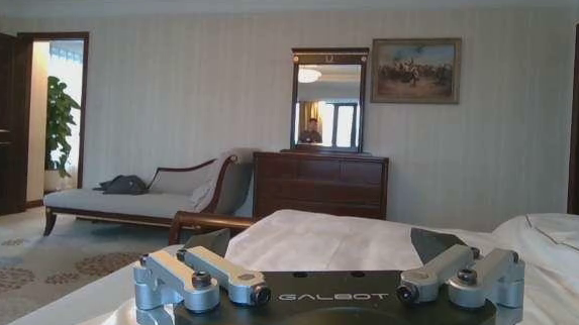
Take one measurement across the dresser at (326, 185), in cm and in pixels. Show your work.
Physical size ≈ 110.3 cm
Edge pixels: (254, 185), (386, 185)
Size in the image = 386 - 254 = 132 px
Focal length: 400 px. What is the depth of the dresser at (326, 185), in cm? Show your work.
Depth = focal length * physical size / size in the image = 400 * 110.3 / 132 = 334.2 cm
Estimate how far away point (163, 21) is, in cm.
403.2
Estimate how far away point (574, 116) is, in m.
3.217
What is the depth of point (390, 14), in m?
3.617
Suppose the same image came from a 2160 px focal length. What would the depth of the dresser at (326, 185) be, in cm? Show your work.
Depth = focal length * physical size / size in the image = 2160 * 110.3 / 132 = 1804.9 cm
